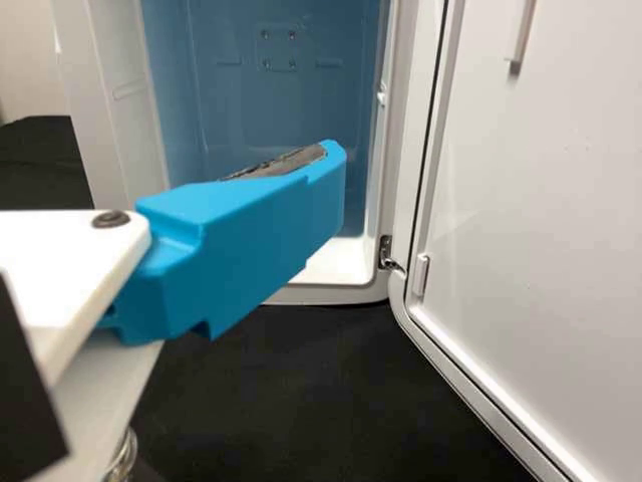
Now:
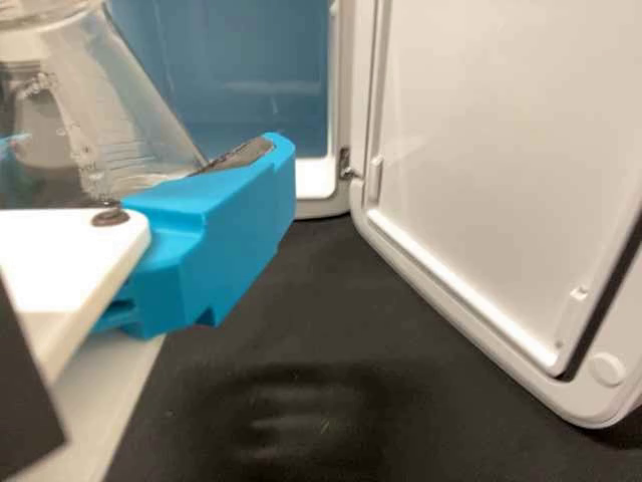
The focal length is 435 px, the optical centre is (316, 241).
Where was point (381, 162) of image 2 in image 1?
[428, 258]
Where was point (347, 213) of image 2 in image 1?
[386, 302]
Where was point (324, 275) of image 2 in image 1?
[360, 376]
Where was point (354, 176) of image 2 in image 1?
[396, 266]
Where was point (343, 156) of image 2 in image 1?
[384, 243]
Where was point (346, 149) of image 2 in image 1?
[388, 235]
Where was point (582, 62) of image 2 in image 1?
out of view
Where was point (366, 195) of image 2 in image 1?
[409, 289]
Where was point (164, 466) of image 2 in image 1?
out of view
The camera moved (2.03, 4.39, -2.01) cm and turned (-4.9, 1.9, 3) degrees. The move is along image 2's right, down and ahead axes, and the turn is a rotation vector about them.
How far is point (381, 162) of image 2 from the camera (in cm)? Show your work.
In image 1: (428, 258)
Lens distortion: small
With the camera's turn undone = (428, 258) rotated by (4.9, -1.9, -3) degrees = (413, 215)
Shift in y = 215 - 162 = 53 px
Pixels from centre = 215 - 241 = -26 px
Depth = (focal length × move down - pixels from centre × move ahead) / shift = (435 × 4.39 - (-26) × (-2.01)) / 53 = (1909.65 - 52.26) / 53 = 1857.39 / 53 = 35.0 cm
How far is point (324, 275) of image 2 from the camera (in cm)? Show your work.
In image 1: (360, 376)
Lens distortion: small
With the camera's turn undone = (360, 376) rotated by (4.9, -1.9, -3) degrees = (351, 334)
Shift in y = 334 - 275 = 59 px
Pixels from centre = 334 - 241 = 93 px
Depth = (focal length × move down - pixels from centre × move ahead) / shift = (435 × 4.39 - 93 × (-2.01)) / 59 = (1909.65 - (-186.93)) / 59 = 2096.58 / 59 = 35.5 cm
